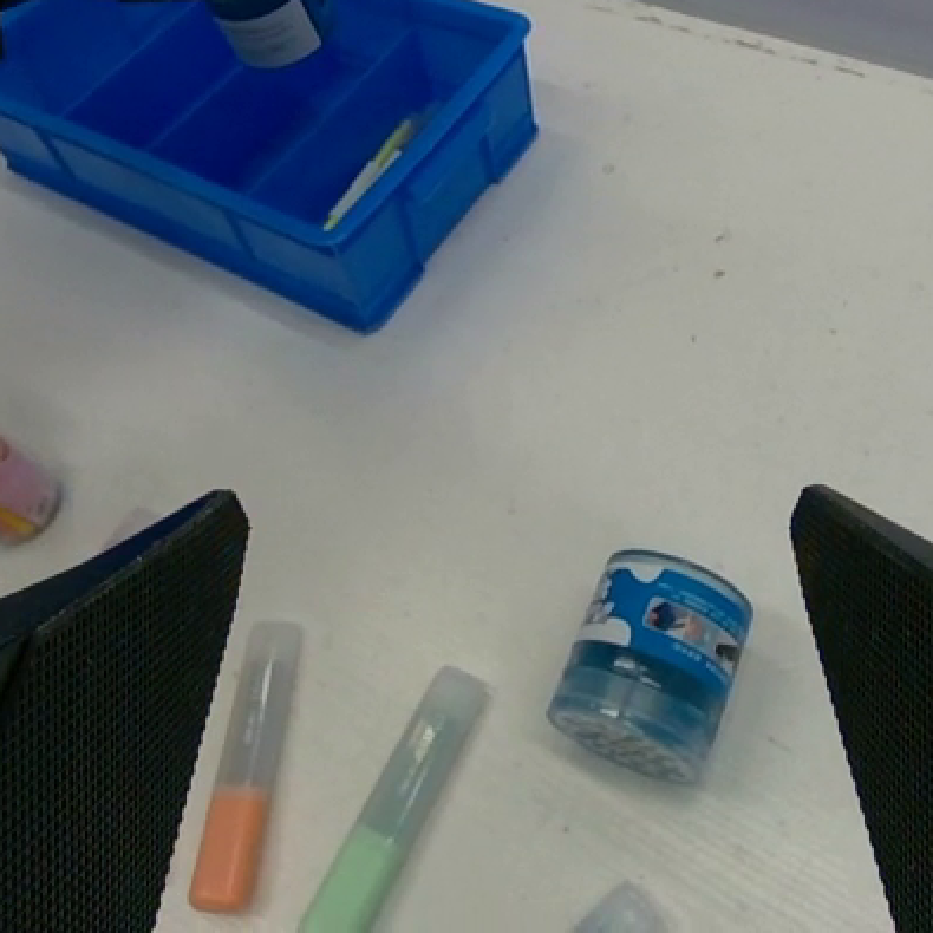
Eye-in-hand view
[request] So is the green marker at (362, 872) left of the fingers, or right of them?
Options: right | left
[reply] left
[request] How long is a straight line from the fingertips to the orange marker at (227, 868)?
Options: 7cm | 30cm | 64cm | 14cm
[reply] 30cm
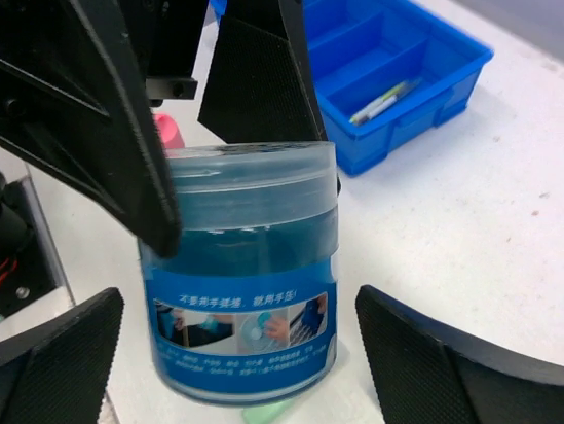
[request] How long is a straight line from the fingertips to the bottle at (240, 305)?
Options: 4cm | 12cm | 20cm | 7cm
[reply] 4cm
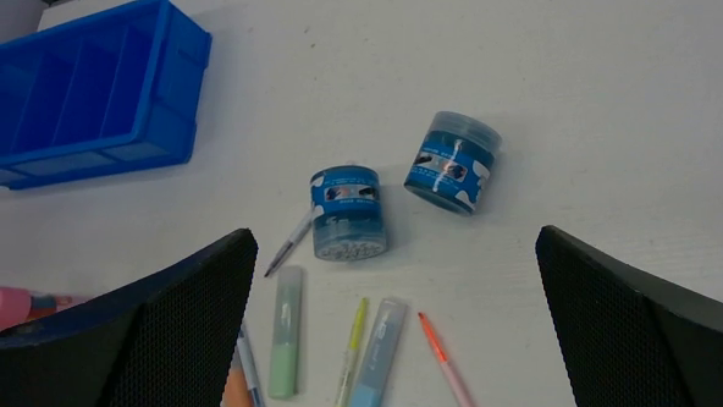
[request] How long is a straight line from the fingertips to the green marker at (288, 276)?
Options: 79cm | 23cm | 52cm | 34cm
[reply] 34cm
